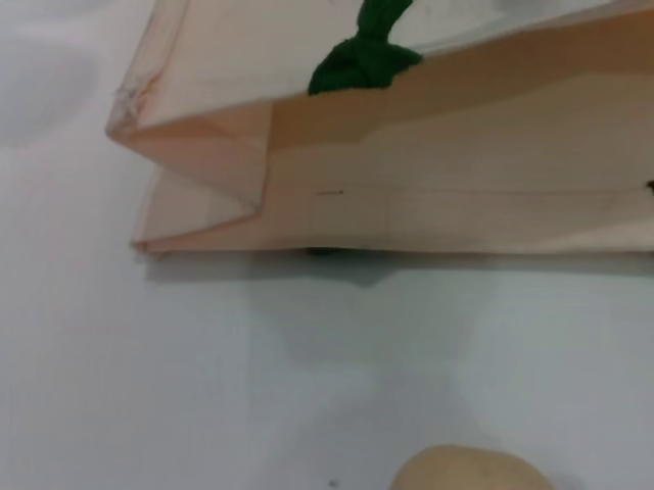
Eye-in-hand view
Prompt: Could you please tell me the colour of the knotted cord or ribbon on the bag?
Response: Dark green

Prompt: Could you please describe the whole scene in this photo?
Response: An open, pale paper-like bag with folded sides lies on a white surface, with a knotted piece of cord or ribbon on its upper panel. A smooth, rounded object is partly visible at the bottom edge, and soft shadows fall across the surface. The picture is somewhat blurry.

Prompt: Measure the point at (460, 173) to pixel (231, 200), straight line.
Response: Estimated: 101 millimeters.

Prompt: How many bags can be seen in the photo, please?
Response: One bag

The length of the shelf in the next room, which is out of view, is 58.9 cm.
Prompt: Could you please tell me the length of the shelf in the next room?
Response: The shelf in the next room is 58.9 cm long.

